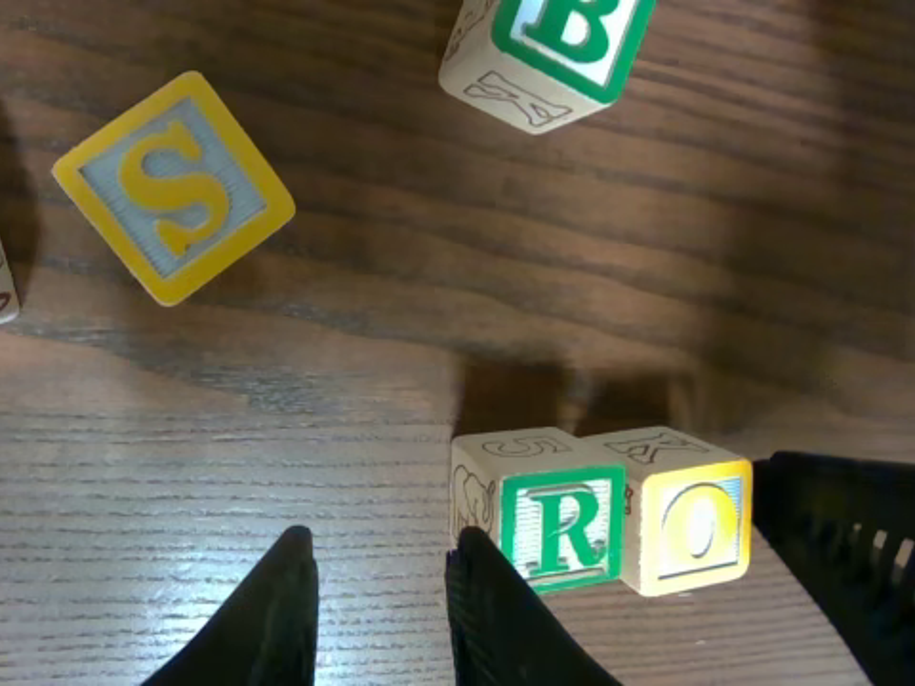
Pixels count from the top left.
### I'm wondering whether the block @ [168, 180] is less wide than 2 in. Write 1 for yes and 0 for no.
1

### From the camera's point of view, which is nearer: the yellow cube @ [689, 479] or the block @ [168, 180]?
The block

